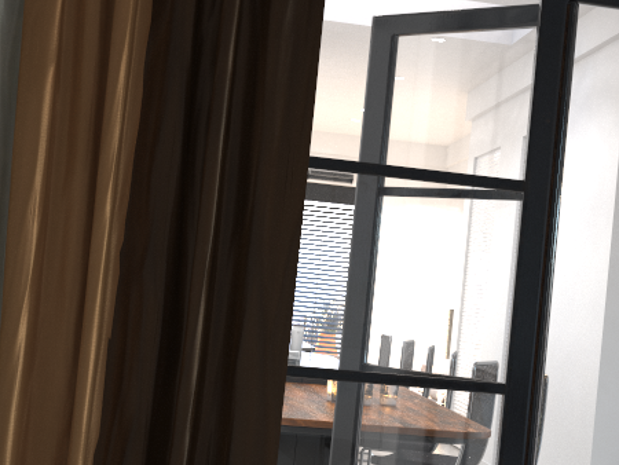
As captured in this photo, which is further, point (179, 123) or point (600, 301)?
point (600, 301)

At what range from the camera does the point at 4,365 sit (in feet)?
8.43

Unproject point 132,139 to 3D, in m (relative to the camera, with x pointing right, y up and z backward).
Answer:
(-0.38, 0.20, -2.68)

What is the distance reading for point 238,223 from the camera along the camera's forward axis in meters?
2.65

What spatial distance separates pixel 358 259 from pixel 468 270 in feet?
0.92

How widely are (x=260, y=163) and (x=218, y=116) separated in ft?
0.43

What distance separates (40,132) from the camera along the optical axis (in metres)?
2.62

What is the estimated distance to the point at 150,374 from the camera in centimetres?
262

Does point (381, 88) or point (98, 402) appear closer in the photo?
point (98, 402)

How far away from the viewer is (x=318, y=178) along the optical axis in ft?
9.87

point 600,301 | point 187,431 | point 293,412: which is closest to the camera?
point 187,431

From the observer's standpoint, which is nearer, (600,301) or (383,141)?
(383,141)

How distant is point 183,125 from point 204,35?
0.21m

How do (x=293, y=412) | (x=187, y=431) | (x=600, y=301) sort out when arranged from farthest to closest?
(x=600, y=301), (x=293, y=412), (x=187, y=431)

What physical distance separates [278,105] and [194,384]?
2.03ft

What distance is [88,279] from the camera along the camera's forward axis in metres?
2.59

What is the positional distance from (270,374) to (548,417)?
19.8 ft

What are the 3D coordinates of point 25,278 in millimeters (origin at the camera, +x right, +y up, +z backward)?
(-589, -97, -2590)

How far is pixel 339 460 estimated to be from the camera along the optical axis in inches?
117

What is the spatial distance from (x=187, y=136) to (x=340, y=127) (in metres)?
0.48

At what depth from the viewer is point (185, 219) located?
268cm

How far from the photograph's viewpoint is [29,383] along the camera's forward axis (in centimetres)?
261

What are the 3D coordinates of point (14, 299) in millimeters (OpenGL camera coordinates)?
(-610, -140, -2581)
